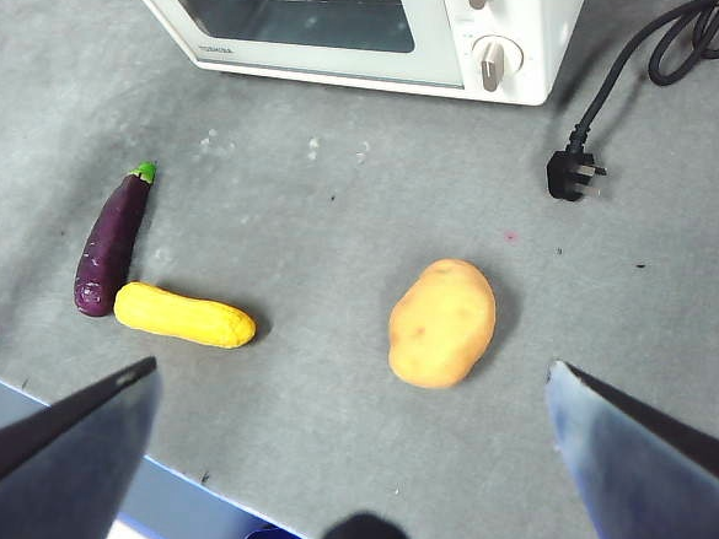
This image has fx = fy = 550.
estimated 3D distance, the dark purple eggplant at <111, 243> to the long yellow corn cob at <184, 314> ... 5 inches
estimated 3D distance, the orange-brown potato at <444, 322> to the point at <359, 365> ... 4 inches
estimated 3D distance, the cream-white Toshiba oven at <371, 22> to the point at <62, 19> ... 22 inches
